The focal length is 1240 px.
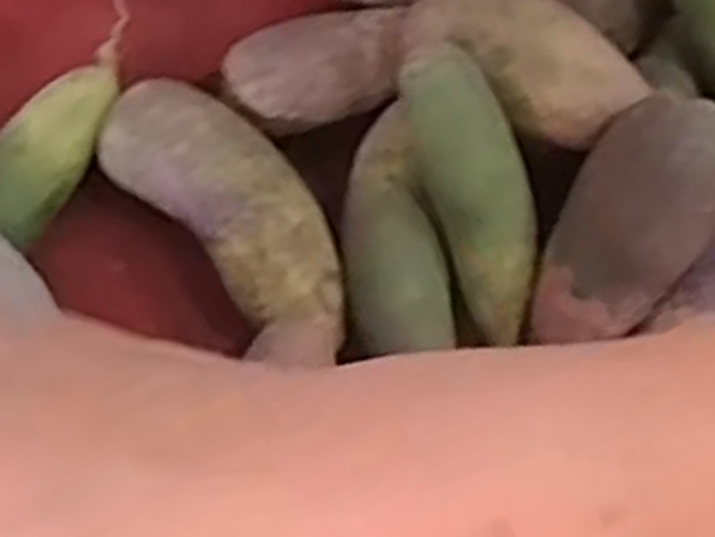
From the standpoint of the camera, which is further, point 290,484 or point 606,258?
point 606,258

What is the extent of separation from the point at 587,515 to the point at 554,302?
50.5 centimetres

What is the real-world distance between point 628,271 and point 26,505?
20.26 inches

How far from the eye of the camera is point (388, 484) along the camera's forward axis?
192 mm

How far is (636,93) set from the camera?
0.70 metres

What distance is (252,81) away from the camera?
740 millimetres

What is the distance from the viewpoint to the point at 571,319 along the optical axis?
2.247 ft

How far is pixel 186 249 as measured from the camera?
2.564ft

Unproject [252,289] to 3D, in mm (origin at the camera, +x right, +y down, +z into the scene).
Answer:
(-59, 12, 694)

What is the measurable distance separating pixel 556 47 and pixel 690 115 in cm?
8.8

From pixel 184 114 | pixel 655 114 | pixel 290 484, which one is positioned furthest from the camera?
pixel 184 114

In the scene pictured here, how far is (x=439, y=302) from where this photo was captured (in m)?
0.70

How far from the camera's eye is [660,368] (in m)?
0.21

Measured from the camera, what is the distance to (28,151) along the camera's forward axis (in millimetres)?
721

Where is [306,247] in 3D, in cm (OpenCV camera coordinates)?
(-2.9, -1.2, 70.2)

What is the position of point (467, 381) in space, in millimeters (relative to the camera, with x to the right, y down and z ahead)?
(18, 19, 206)

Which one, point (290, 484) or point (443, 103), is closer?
point (290, 484)

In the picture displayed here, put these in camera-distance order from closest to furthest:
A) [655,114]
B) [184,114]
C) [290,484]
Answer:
1. [290,484]
2. [655,114]
3. [184,114]

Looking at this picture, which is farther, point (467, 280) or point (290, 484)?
point (467, 280)

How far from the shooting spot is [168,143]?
2.362ft

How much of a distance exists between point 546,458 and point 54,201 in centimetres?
57.1

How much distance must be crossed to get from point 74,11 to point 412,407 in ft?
2.24

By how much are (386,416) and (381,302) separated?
496 mm
